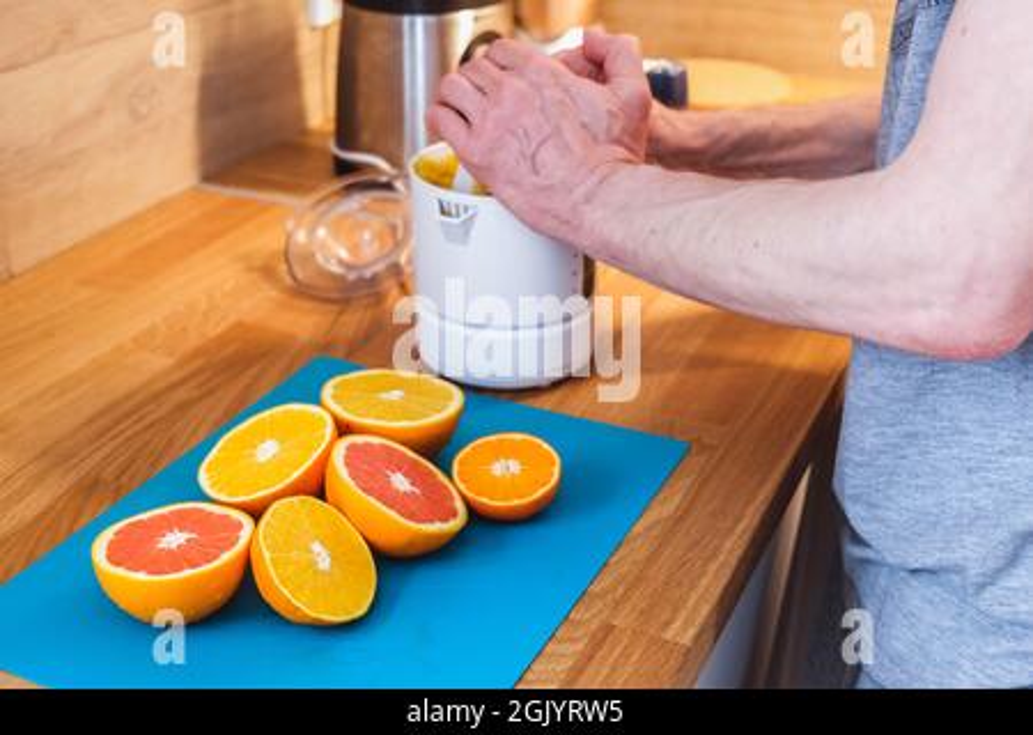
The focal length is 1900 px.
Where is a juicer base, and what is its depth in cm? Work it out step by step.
Position in the image: (506, 352)
Opposite edges: (421, 350), (591, 354)
Apparent size = √((591 - 421)² + (354 - 350)²) = 170 px
Real size ≈ 11.9 cm
Distance = focal length × real size / apparent size = 1900 × 11.9 / 170 = 133.0 cm
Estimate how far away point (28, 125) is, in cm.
147.1
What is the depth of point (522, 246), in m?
1.303
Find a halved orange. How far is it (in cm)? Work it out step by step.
Position in the image: (173, 559)
Opposite edges: (97, 575), (249, 543)
Apparent size = √((249 - 97)² + (575 - 543)²) = 155 px
Real size ≈ 9.0 cm
Distance = focal length × real size / apparent size = 1900 × 9.0 / 155 = 110.3 cm
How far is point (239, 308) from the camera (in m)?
1.465
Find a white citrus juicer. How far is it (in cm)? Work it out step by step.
Position in the image: (492, 288)
Opposite edges: (409, 164), (554, 380)
Apparent size = √((554 - 409)² + (380 - 164)²) = 260 px
Real size ≈ 18.1 cm
Distance = focal length × real size / apparent size = 1900 × 18.1 / 260 = 132.3 cm
